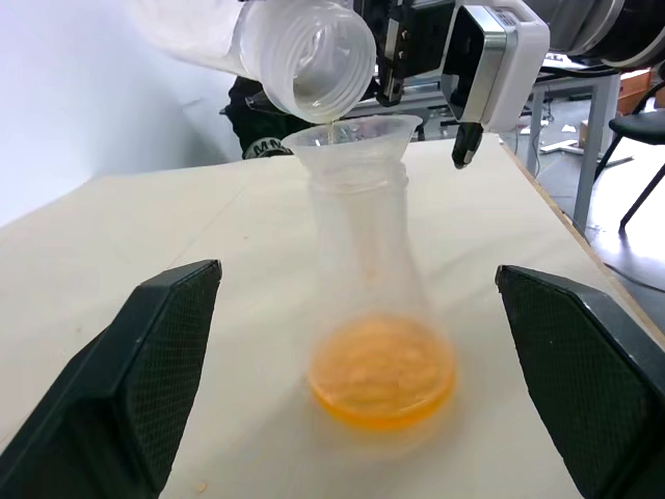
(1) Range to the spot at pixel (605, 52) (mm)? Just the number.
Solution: 266
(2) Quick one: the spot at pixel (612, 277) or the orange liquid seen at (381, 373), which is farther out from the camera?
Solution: spot at pixel (612, 277)
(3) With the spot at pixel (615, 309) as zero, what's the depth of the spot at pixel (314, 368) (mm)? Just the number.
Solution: 178
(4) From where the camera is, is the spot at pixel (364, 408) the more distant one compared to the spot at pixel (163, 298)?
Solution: Yes
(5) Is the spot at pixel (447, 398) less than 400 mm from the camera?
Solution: Yes
